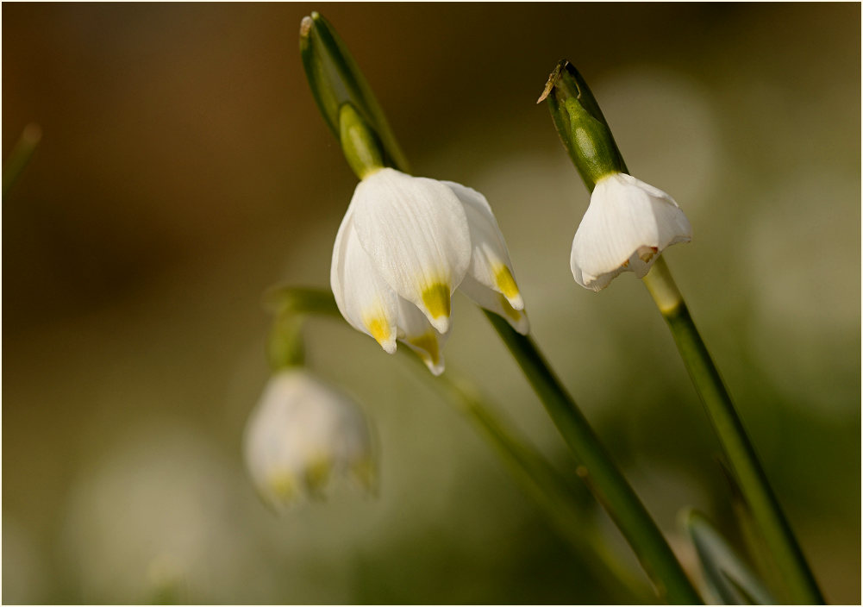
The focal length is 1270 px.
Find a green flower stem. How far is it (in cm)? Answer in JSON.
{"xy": [490, 429], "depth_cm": 22.7}
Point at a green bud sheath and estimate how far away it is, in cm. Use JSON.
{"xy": [582, 125], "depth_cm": 16.5}
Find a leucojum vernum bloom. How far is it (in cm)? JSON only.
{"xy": [418, 260], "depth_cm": 17.4}
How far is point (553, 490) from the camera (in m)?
0.22
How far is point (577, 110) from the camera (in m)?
0.17
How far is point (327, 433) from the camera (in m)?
0.26
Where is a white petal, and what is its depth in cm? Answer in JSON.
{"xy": [413, 237], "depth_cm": 17.4}
